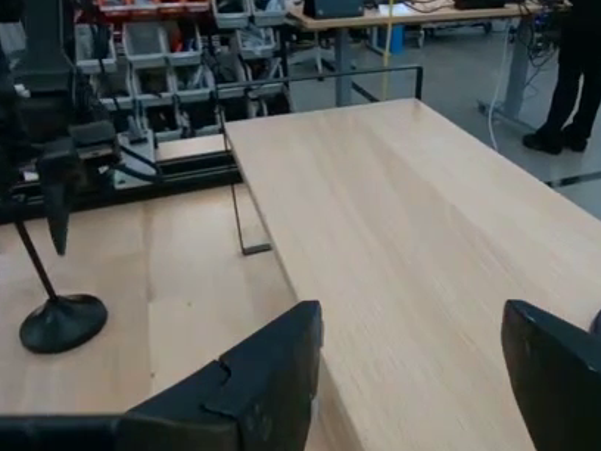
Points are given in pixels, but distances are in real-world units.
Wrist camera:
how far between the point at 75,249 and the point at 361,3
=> The point at 75,249 and the point at 361,3 are 1.943 metres apart.
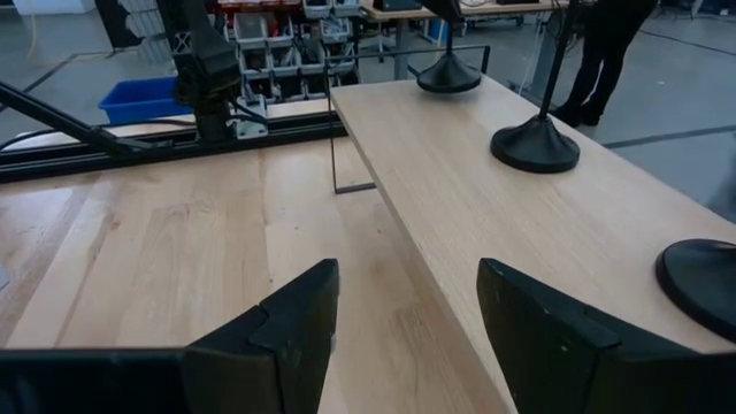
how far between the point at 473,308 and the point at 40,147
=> The point at 473,308 and the point at 40,147 are 0.720 metres apart.
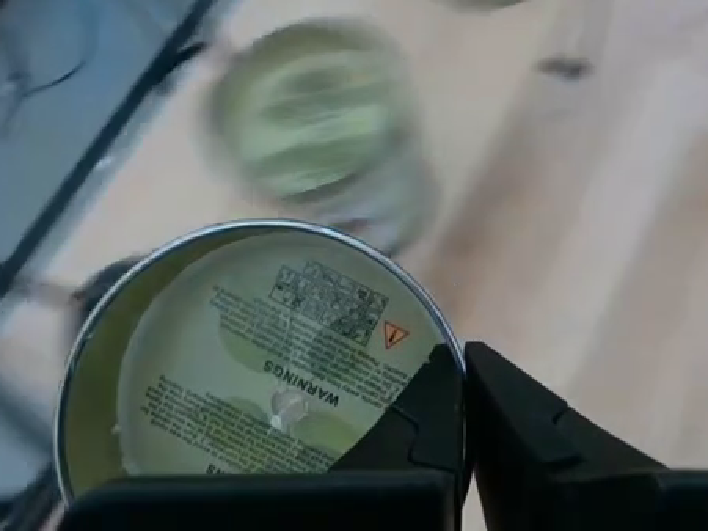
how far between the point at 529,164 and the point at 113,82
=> The point at 529,164 and the point at 113,82 are 1.689 metres apart.
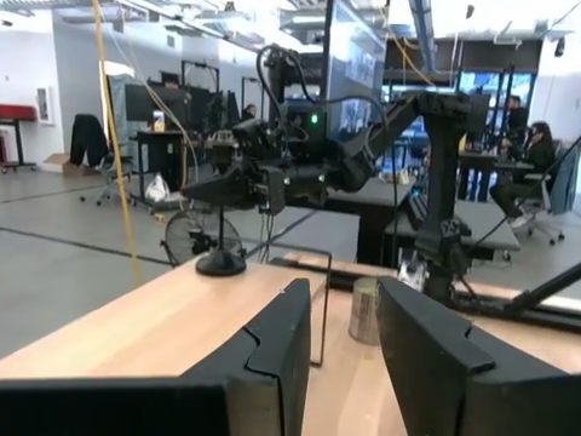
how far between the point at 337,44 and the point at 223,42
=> The point at 337,44 and the point at 223,42 are 5.278 metres apart.
